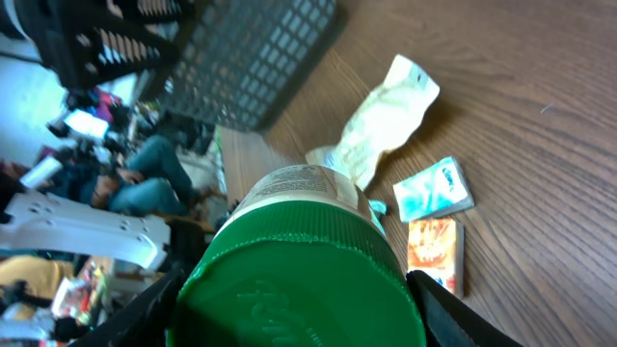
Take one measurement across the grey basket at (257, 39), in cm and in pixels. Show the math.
Actual size: about 24.0 cm
Opposite edges: (194, 30), (303, 78)
Size in pixels = sqrt((303 - 194)^2 + (78 - 30)^2) = 119 px
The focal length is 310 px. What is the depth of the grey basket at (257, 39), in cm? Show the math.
Depth = focal length * actual size / size in pixels = 310 * 24.0 / 119 = 62.5 cm
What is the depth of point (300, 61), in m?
0.65
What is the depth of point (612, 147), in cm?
25.4
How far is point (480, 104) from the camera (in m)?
0.35
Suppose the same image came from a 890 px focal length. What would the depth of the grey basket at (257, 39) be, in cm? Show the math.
Depth = focal length * actual size / size in pixels = 890 * 24.0 / 119 = 179.5 cm
